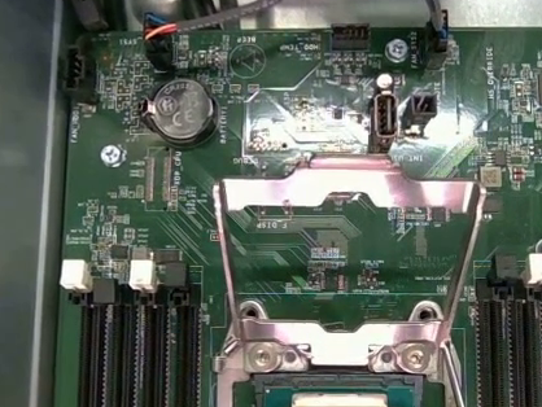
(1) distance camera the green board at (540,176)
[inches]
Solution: The depth is 6.4 in.
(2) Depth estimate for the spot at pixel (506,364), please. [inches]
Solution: About 5.9 in from the camera.
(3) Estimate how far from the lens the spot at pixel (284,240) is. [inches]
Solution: Approximately 6.5 in.
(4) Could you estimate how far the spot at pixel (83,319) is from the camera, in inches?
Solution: It's roughly 6.4 in from the lens.
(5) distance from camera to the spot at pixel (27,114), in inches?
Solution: I'd estimate 6.4 in.
